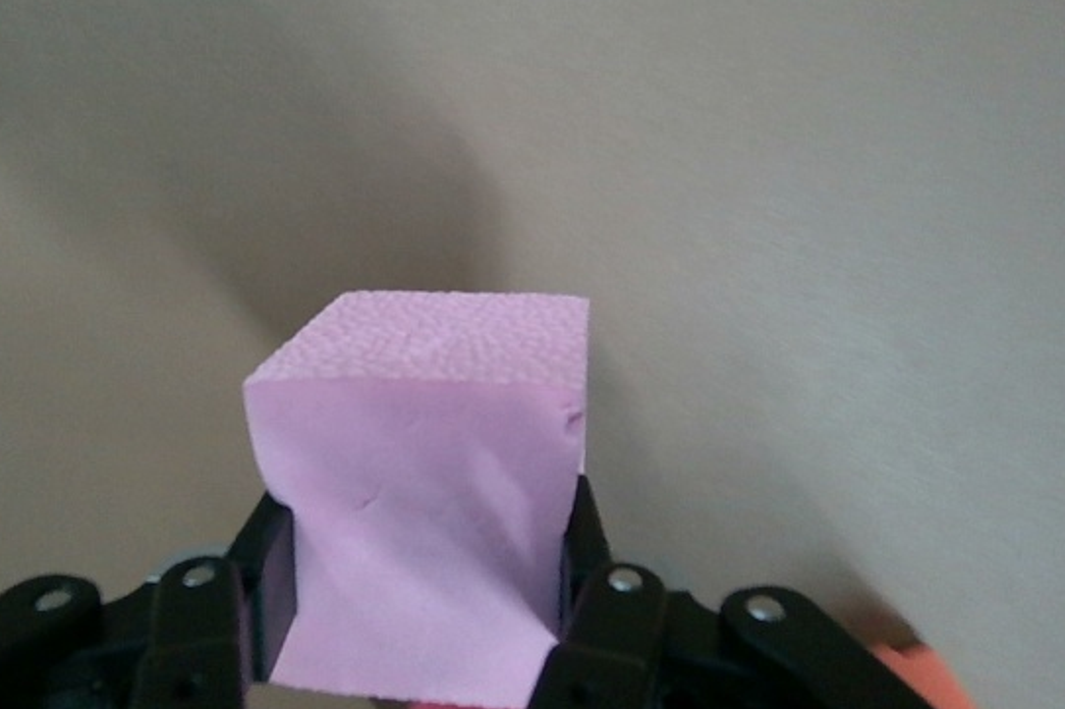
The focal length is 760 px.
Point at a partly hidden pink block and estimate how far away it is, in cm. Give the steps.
Position in the image: (419, 419)
Endpoints: (275, 495), (569, 503)
Span in pixels = √((569 - 275)² + (503 - 495)²) = 294 px
True span ≈ 5.2 cm
Depth = focal length × true span / span in pixels = 760 × 5.2 / 294 = 13.4 cm
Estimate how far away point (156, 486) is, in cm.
26.3
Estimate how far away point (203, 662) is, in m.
0.089
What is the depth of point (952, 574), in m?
0.245
